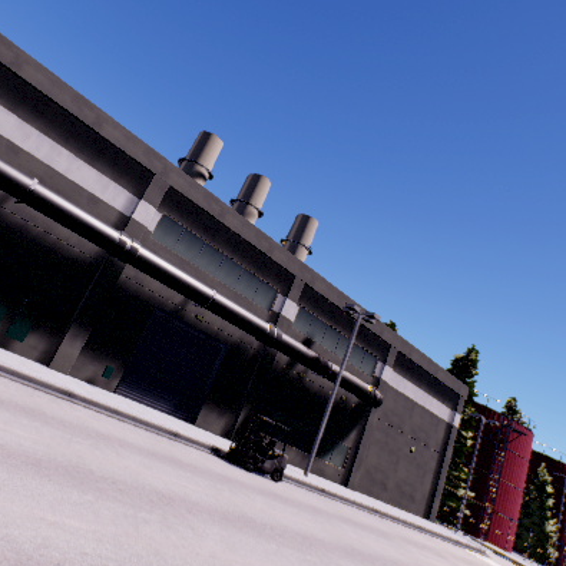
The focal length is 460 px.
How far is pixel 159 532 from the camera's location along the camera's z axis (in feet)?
28.0

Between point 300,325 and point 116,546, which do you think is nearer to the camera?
point 116,546

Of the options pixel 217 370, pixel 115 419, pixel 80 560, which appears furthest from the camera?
pixel 217 370

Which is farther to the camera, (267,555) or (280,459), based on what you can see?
(280,459)

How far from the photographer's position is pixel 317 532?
15.6m

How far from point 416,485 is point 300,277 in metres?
20.7

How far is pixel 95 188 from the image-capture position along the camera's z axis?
1967cm

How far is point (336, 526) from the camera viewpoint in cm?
1834

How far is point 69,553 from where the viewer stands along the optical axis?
6.12 m

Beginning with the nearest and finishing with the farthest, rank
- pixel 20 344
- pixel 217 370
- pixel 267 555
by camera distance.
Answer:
1. pixel 267 555
2. pixel 20 344
3. pixel 217 370

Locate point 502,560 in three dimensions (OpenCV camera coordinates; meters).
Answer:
(16.21, 20.65, 41.09)

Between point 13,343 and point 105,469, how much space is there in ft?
34.9

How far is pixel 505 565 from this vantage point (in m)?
38.4

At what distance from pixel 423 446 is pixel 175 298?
84.4ft

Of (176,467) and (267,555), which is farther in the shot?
(176,467)

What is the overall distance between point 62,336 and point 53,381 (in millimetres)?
3634

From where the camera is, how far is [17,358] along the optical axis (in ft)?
56.9

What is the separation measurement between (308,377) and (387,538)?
393 inches

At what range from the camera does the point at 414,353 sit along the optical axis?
37.6 metres

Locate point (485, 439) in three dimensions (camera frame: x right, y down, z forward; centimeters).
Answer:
(2044, 1561, 5388)

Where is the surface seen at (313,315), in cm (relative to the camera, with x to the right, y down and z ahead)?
(171, 189, 3032)

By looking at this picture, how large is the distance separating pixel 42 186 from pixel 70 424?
9.52 m

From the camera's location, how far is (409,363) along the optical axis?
37.7 meters
